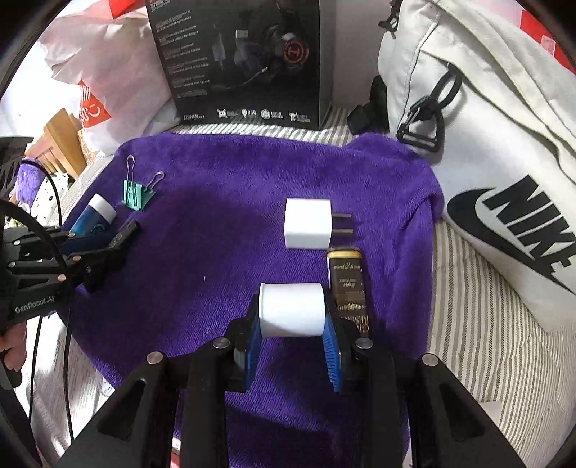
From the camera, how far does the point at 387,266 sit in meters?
0.135

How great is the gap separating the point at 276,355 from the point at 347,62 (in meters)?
0.330

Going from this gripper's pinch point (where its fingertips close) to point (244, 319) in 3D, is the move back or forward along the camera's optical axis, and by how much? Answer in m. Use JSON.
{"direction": "back", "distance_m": 0.040}

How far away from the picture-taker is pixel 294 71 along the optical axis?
0.175m

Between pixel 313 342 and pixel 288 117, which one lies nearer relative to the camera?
pixel 313 342

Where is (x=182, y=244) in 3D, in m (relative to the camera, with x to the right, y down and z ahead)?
(-0.086, 0.000, 0.157)

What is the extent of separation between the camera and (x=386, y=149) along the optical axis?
14.8 centimetres

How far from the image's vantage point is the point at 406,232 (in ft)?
0.430

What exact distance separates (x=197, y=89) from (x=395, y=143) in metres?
0.247

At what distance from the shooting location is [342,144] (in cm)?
22.3

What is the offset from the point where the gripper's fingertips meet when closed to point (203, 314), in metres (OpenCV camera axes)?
(-0.059, 0.008, 0.000)

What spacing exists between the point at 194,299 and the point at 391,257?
13.4cm

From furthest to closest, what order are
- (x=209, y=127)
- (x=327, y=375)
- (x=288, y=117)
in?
1. (x=209, y=127)
2. (x=288, y=117)
3. (x=327, y=375)

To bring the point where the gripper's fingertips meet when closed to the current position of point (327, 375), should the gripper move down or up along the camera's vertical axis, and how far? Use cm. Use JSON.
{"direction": "down", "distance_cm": 3.7}

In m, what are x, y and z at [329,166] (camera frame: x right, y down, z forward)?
(0.028, -0.060, 0.161)

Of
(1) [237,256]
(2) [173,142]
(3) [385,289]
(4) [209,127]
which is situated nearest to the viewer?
(3) [385,289]

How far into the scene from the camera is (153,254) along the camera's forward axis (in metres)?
0.154

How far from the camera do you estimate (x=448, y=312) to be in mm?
124

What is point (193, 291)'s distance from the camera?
137mm

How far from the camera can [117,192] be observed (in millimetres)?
193

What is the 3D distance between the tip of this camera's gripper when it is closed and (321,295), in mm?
31

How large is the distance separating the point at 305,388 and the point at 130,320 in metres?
0.133

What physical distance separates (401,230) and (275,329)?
101 millimetres

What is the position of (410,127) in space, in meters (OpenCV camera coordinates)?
(0.079, -0.078, 0.117)

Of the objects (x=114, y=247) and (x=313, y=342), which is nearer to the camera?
(x=313, y=342)

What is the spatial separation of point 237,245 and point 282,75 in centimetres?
18.3

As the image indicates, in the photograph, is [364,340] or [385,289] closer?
[364,340]
